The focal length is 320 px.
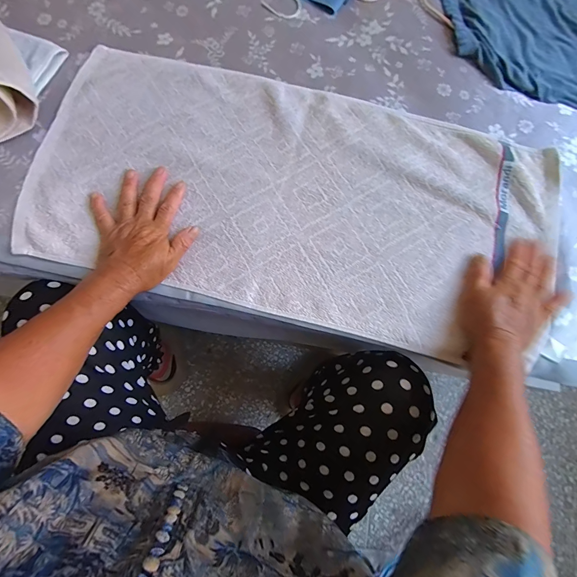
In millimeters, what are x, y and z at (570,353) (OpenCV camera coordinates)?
(360, 82, 412)

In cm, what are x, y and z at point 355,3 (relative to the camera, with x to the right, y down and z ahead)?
(10.6, -45.0, 50.2)

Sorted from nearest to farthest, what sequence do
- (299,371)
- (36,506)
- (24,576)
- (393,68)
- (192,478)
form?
(24,576)
(36,506)
(192,478)
(393,68)
(299,371)

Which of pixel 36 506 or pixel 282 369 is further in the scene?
pixel 282 369

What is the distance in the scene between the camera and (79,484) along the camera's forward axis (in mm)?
261

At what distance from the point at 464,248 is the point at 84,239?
0.50 m

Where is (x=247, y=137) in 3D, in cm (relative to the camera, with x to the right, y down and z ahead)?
(-5.8, -21.1, 44.8)

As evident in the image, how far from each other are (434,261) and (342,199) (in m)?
0.14

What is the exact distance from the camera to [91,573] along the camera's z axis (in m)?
0.20

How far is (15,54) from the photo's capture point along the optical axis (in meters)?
0.43

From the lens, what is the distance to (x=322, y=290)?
1.353 ft

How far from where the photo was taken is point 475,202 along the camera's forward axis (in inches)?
16.73

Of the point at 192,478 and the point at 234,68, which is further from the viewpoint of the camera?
the point at 234,68

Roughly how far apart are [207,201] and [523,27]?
55.3 cm

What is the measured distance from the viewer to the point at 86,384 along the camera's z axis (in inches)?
16.80

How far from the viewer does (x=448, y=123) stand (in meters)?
0.46

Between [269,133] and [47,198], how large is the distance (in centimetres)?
30.4

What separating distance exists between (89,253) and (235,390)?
1.772 feet

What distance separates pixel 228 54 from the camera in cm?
47.4

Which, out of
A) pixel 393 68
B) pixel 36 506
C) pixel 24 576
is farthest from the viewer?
pixel 393 68

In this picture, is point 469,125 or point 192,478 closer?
point 192,478

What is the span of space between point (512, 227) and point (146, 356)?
0.61 m

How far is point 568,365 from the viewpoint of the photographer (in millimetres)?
411
